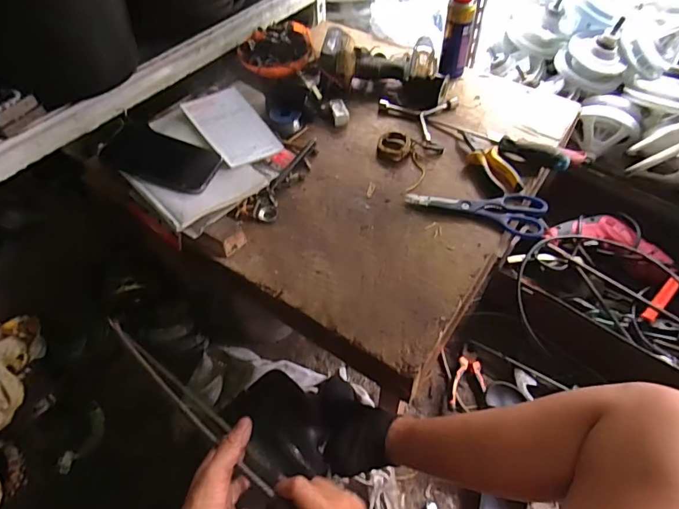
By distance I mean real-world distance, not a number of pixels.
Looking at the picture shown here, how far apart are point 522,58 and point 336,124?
50.3cm

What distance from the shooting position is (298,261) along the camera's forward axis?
2.062ft

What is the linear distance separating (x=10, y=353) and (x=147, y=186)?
370 mm

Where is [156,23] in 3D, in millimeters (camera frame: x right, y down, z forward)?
(-305, -389, 770)

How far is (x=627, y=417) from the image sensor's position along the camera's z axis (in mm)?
442

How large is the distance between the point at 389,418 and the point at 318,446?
0.365ft

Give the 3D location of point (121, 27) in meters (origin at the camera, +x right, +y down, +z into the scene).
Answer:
(-0.320, -0.335, 0.678)

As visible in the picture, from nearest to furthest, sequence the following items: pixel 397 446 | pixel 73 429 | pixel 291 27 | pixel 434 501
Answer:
1. pixel 397 446
2. pixel 434 501
3. pixel 73 429
4. pixel 291 27

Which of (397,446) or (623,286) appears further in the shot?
(623,286)

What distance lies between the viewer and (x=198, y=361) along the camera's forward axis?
882 mm

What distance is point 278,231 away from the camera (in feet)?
2.183

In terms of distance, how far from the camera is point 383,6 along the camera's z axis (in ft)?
3.380

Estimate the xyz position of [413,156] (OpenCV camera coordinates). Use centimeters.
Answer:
(12.7, -16.5, 75.7)

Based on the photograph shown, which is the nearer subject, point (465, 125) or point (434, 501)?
point (434, 501)

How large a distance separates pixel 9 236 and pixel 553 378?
0.972 m

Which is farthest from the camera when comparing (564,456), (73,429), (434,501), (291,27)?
(291,27)

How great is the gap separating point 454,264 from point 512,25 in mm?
727

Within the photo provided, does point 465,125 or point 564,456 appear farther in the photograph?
point 465,125

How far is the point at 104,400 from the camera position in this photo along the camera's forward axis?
0.829 meters

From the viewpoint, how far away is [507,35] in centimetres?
105.2

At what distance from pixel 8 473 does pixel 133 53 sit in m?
0.674

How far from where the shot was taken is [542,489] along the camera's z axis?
0.498 metres

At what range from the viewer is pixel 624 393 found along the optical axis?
0.462m
